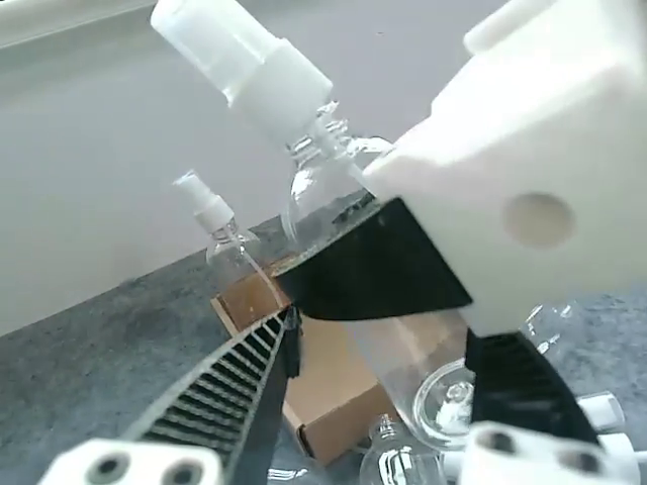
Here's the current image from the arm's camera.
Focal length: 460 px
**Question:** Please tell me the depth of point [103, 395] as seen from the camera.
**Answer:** 36.3cm

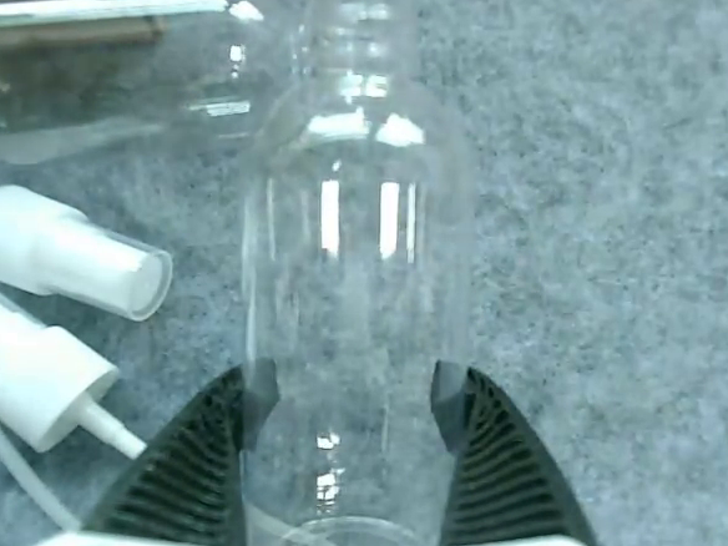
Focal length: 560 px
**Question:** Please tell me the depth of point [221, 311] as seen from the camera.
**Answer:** 14.2cm

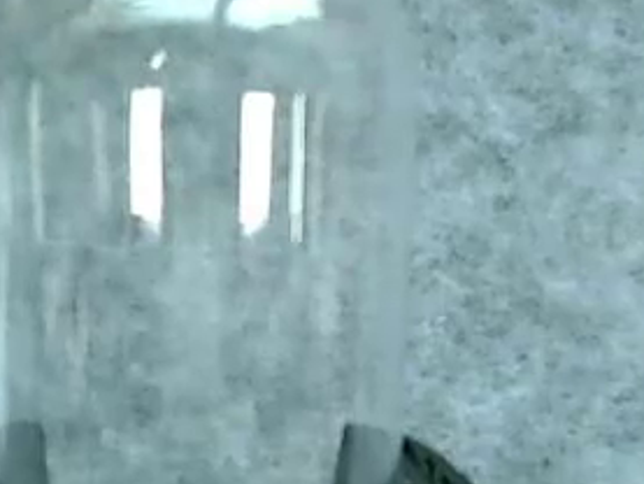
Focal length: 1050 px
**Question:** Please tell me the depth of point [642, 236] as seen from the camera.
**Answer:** 15.6cm

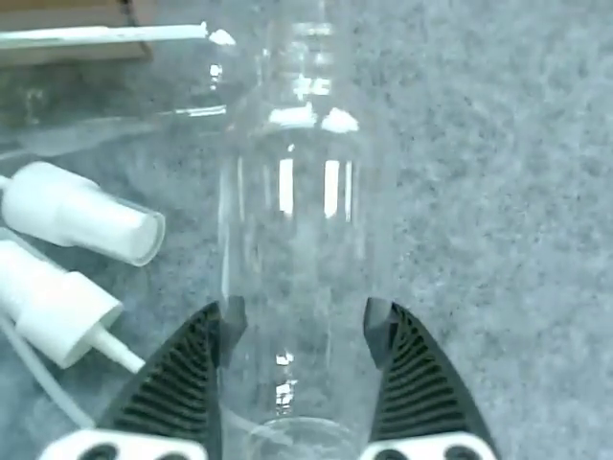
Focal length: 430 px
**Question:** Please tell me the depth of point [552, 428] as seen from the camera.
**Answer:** 13.6cm

